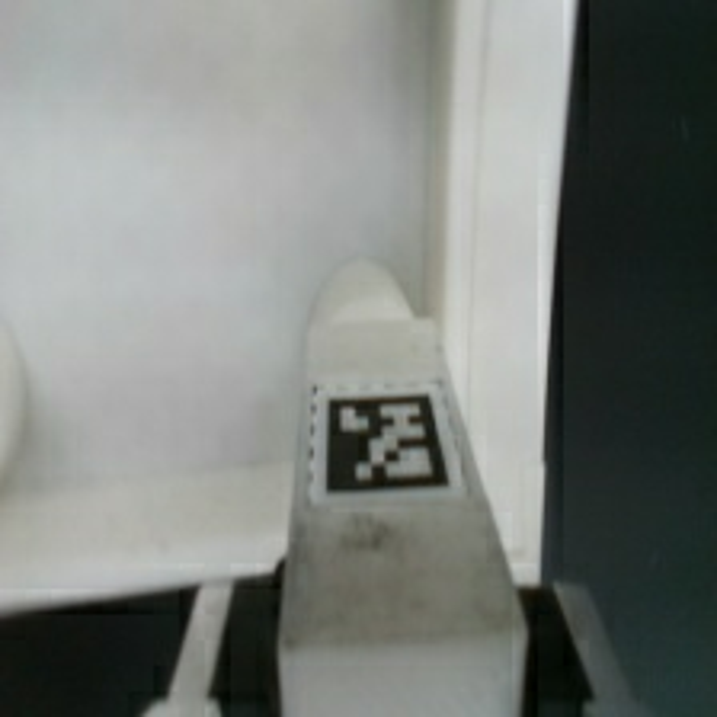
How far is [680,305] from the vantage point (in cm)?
16.1

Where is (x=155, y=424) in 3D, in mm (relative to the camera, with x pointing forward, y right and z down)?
(152, -62, 12)

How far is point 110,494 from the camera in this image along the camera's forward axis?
14.9 centimetres

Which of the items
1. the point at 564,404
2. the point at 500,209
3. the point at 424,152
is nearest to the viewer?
the point at 500,209

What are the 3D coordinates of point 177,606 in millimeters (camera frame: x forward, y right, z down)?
(166, -61, 47)

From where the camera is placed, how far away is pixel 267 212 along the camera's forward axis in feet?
0.469

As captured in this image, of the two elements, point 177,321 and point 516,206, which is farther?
point 177,321

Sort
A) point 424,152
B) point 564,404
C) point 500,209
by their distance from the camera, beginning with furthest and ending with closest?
1. point 564,404
2. point 424,152
3. point 500,209

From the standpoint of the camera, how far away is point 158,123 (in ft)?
0.448

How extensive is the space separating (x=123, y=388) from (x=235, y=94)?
0.193ft

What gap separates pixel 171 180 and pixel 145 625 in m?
0.083

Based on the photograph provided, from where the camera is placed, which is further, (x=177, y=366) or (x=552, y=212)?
(x=177, y=366)

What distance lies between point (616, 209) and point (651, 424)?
1.74 inches

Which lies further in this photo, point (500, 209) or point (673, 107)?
point (673, 107)

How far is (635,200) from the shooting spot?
0.153 meters

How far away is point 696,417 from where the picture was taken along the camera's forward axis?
16.8cm

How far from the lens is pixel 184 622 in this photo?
0.167m

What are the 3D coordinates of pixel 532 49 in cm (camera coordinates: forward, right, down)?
(11.6, 3.9, -3.9)

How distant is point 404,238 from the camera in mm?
147

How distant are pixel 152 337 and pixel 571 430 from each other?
0.131 meters

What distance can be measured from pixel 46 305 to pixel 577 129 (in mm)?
155

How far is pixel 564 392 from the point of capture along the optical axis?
6.41 inches

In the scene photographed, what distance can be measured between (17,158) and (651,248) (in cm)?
18.3
